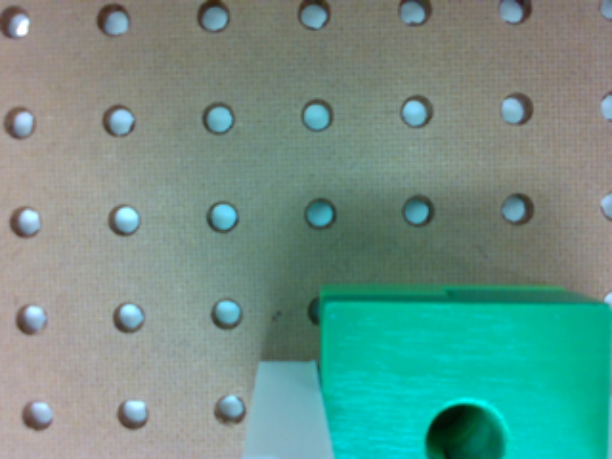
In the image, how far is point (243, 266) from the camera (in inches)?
5.96

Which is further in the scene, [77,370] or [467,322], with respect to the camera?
[77,370]

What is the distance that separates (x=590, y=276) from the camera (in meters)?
0.151

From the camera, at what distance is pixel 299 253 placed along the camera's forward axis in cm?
15.1

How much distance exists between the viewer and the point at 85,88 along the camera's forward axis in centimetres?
15.0

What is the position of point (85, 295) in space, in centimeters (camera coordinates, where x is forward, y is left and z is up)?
(15.2, 5.7, -1.7)

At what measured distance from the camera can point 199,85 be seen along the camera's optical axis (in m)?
0.149

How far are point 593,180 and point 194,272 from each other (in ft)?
0.343

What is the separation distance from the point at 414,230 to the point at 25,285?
101 mm

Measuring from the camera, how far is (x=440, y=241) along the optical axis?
5.95 inches

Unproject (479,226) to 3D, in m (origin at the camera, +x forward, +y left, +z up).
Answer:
(0.151, -0.044, 0.000)

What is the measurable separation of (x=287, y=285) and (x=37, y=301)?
0.065 meters

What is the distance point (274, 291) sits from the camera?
0.498 feet

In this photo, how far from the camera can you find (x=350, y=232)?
15.1 cm

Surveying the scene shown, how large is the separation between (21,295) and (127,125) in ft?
0.169

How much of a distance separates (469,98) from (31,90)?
111mm

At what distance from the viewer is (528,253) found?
5.95 inches

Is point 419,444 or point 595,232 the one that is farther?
point 595,232

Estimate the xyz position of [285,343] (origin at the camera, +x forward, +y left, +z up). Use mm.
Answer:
(153, 6, -30)

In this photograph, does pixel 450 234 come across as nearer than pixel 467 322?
No

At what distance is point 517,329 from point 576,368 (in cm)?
1.4
